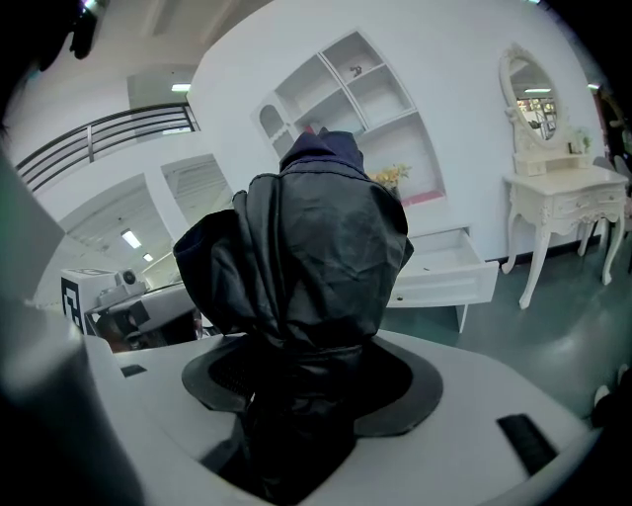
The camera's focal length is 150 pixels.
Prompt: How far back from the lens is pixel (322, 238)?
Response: Its depth is about 69 millimeters.

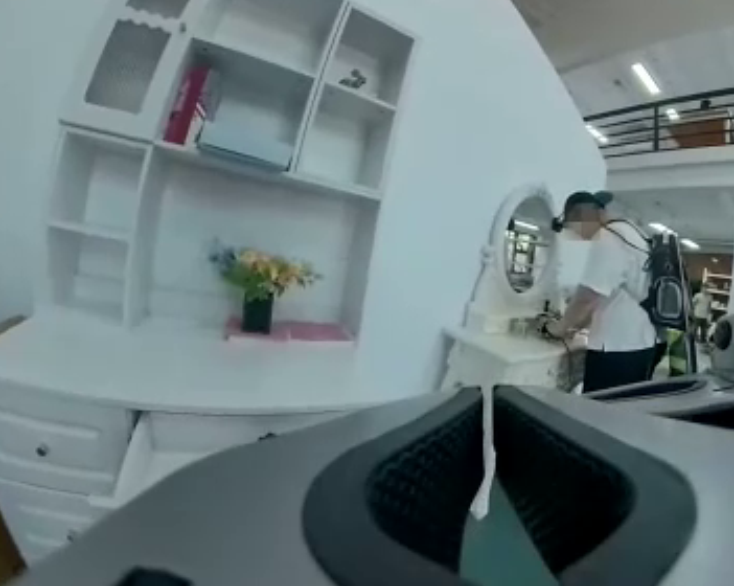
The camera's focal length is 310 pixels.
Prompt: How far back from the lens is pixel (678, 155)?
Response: Its depth is about 2250 millimeters.

